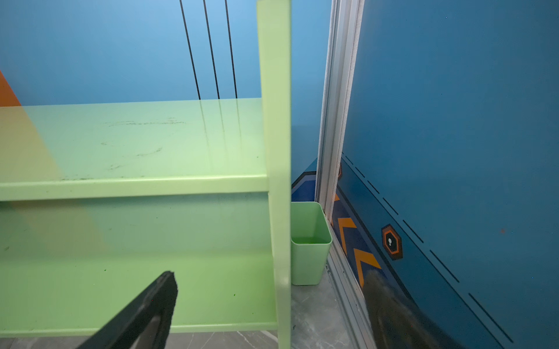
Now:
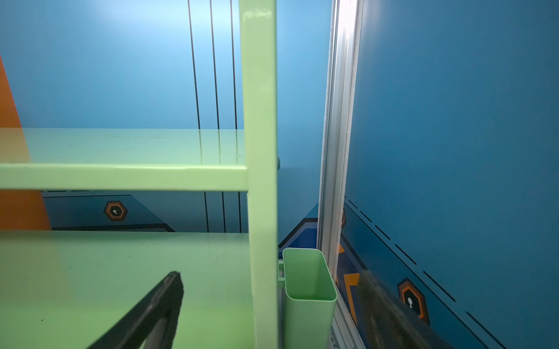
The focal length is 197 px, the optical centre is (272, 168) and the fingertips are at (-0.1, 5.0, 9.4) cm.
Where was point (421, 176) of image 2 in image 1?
[411, 144]
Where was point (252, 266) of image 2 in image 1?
[271, 241]
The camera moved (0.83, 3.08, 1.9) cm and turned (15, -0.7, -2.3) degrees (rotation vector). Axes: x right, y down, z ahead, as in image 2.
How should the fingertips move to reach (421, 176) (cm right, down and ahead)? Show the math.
In image 1: (411, 144)
Lens distortion: small
With the camera's turn undone = (411, 144) rotated by (-15, 0.7, 2.3) degrees = (415, 202)
Disparity in y = 202 − 176 = 26 px
Pixels from centre = 202 − 168 = 34 px
Depth = (focal length × move down − pixels from centre × move ahead) / disparity = (197 × 3.08 − 34 × 1.9) / 26 = (606.76 − 64.6) / 26 = 542.16 / 26 = 20.9 cm
Right of the camera = (x − centre x) × depth / focal length = (421 − 272) × 20.9 / 197 = 15.8 cm
Down from the camera = (y − centre y) × depth / focal length = (176 − 168) × 20.9 / 197 = 0.8 cm
Offset = (right, down, depth) − fingertips = (15.8, 0.8, 20.9) − (-0.1, 5.0, 9.4) = (15.9, -4.2, 11.5) cm
If I closed now, would that point be between the fingertips? no
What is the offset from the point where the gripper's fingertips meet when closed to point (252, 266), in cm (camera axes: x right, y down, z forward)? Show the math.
In image 1: (271, 241)
Lens distortion: small
With the camera's turn undone = (271, 241) rotated by (-15, 0.7, 2.3) degrees = (269, 308)
Disparity in y = 308 − 266 = 42 px
Pixels from centre = 308 − 168 = 140 px
Depth = (focal length × move down − pixels from centre × move ahead) / disparity = (197 × 3.08 − 140 × 1.9) / 42 = (606.76 − 266) / 42 = 340.76 / 42 = 8.1 cm
Right of the camera ≈ -0.8 cm
Down from the camera ≈ 3.8 cm
Offset = (right, down, depth) − fingertips = (-0.8, 3.8, 8.1) − (-0.1, 5.0, 9.4) = (-0.7, -1.2, -1.3) cm
If I closed now, would that point be between the fingertips? maybe
